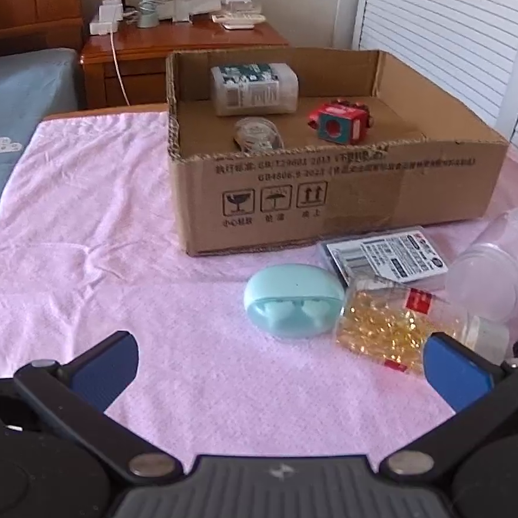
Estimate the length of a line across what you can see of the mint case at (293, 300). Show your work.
Physical size: about 4.6 cm
Edge pixels: (290, 339), (297, 264)
Apparent size = sqrt((297 - 290)^2 + (339 - 264)^2) = 75 px
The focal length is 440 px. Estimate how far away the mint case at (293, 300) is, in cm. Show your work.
Distance from the camera = focal length * physical size / apparent size = 440 * 4.6 / 75 = 27.0 cm
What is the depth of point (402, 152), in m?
0.282
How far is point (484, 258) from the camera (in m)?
0.245
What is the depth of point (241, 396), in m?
0.217
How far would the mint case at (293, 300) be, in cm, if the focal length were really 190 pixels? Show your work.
Distance from the camera = focal length * physical size / apparent size = 190 * 4.6 / 75 = 11.7 cm
